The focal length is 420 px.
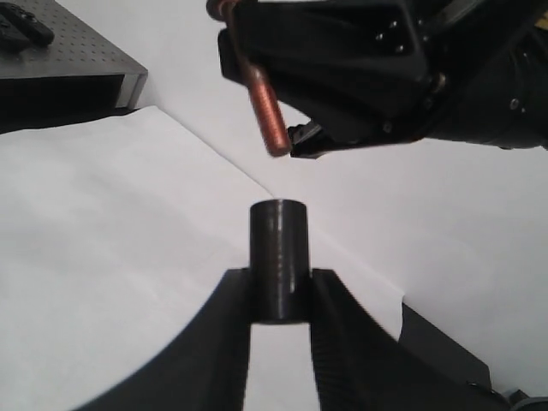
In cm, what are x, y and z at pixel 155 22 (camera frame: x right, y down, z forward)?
(-20.8, -28.7, 74.4)

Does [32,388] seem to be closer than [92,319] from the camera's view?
Yes

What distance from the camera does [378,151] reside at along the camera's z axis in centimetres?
66.4

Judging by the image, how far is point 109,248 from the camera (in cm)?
47.5

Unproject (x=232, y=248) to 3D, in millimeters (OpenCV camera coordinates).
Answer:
(-59, 86, 589)

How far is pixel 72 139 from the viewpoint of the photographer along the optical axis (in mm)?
594

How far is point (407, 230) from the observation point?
26.87 inches

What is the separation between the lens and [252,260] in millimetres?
119

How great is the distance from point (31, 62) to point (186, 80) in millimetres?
246

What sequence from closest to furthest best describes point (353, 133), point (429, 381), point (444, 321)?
point (429, 381) < point (353, 133) < point (444, 321)

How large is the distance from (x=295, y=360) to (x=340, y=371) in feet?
1.474

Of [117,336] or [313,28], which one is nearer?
[313,28]

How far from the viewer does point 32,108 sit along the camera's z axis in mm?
598

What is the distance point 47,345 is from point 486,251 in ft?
1.923

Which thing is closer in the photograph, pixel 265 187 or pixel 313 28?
pixel 313 28

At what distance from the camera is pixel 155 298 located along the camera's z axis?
45.5 centimetres

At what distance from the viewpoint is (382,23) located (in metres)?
0.147

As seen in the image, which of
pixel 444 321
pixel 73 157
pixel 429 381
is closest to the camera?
pixel 429 381

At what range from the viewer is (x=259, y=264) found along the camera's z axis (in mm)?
116

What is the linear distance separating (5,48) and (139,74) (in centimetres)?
22.6

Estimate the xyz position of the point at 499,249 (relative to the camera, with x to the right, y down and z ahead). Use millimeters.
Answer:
(335, 93, 636)

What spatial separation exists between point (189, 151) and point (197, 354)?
0.680 meters

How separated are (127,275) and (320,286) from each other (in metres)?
0.402
